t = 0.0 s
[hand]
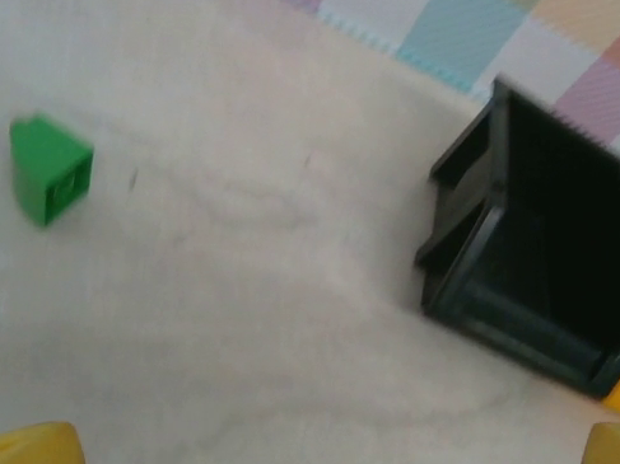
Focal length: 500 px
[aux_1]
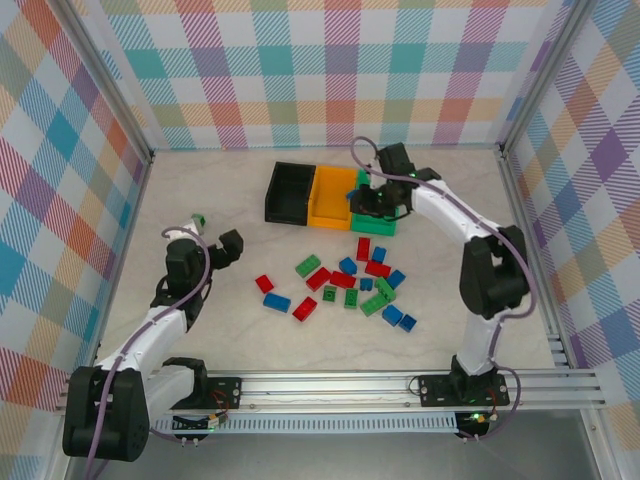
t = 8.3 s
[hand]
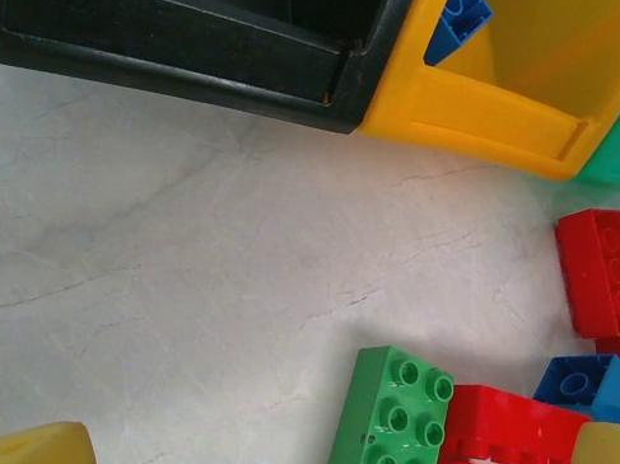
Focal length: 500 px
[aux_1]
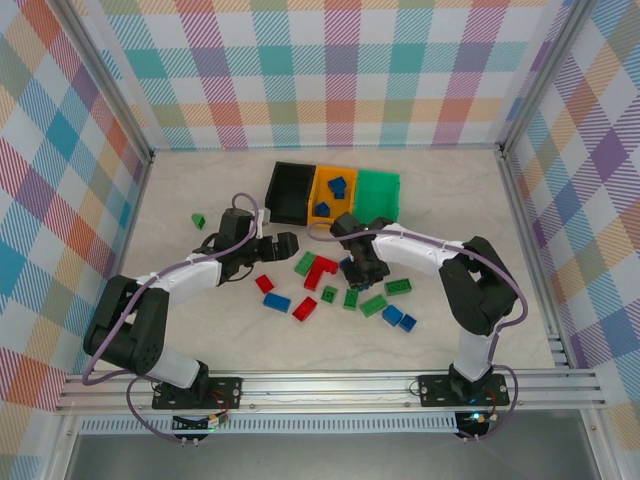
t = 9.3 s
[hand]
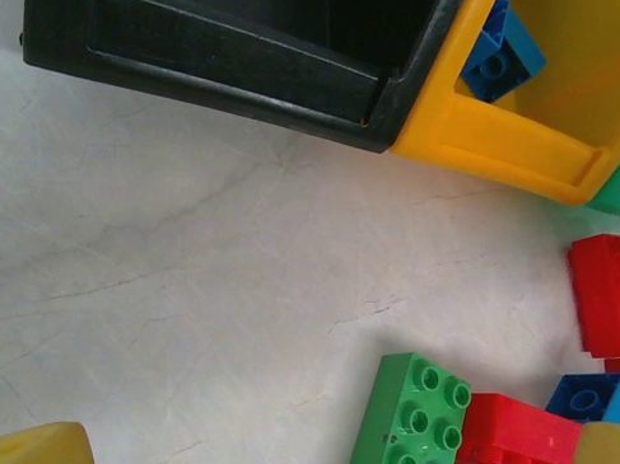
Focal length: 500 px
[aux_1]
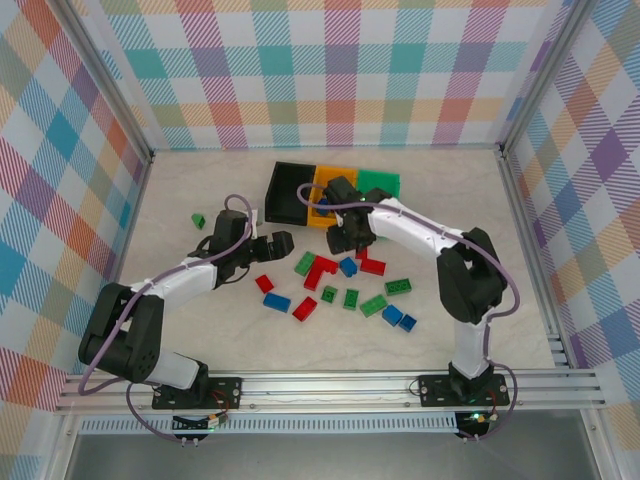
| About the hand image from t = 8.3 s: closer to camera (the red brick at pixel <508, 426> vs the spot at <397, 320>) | the red brick at pixel <508, 426> |
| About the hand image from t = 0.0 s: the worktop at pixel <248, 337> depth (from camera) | 23.9 cm |
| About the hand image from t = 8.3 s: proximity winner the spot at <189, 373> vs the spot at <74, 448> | the spot at <74, 448> |
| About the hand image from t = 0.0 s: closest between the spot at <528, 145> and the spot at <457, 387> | the spot at <457, 387> |
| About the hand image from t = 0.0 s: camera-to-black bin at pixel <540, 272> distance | 36.2 cm |
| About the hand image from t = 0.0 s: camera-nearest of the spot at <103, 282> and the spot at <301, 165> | the spot at <103, 282> |
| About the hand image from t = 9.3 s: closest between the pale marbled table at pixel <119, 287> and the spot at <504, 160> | the pale marbled table at pixel <119, 287> |
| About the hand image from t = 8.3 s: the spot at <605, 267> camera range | 24.2 cm |
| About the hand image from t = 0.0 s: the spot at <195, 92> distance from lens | 32.8 cm |
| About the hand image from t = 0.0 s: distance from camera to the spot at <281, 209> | 29.8 cm |
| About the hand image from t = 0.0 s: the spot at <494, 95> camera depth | 32.5 cm |
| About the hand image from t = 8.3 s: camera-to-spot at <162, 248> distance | 16.2 cm |
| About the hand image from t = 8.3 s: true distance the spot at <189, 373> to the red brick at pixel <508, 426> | 11.3 cm |
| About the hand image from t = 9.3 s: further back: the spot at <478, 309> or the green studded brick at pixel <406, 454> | the spot at <478, 309> |
